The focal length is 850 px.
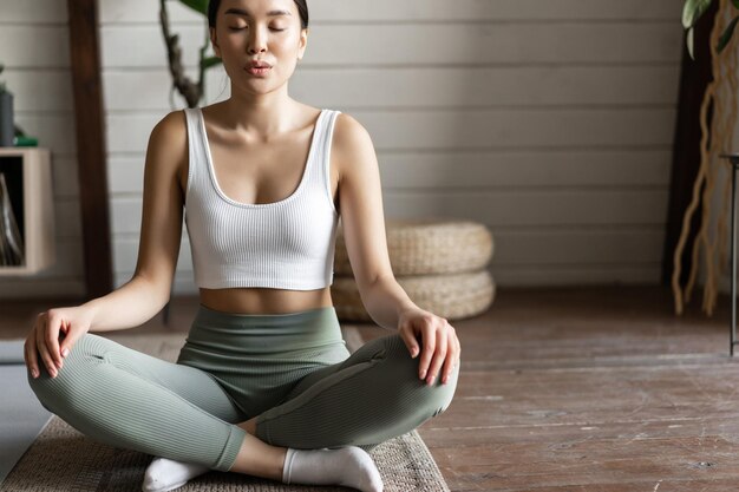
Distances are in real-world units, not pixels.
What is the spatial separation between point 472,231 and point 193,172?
1302mm

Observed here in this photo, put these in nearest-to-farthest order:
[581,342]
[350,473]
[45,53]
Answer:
1. [350,473]
2. [581,342]
3. [45,53]

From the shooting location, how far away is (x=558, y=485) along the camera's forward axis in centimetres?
132

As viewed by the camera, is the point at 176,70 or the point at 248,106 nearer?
the point at 248,106

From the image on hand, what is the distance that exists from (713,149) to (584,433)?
127 cm

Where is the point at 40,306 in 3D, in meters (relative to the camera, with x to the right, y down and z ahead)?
(-1.06, 0.19, 2.73)

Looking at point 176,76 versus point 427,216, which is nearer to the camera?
point 176,76

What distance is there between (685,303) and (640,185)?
0.49 m

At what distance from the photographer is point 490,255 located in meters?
2.61

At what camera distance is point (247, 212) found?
1360 mm

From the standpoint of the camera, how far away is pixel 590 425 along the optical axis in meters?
1.60

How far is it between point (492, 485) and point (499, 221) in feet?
5.57

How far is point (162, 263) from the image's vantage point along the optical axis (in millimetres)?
1400

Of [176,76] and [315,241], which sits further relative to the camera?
[176,76]

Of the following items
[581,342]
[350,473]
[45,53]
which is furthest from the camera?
[45,53]

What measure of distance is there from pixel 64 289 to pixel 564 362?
1.72m

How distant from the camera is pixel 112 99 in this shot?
271 centimetres

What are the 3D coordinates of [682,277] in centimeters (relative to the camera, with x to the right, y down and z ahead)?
(109, 11, 295)

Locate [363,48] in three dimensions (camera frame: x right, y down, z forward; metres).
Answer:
(-0.02, -0.65, 2.77)

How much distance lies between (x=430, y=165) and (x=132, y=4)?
1.09 meters

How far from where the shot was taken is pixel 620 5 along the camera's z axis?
2.81 metres

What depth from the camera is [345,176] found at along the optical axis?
140 cm

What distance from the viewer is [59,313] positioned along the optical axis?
1.17 metres
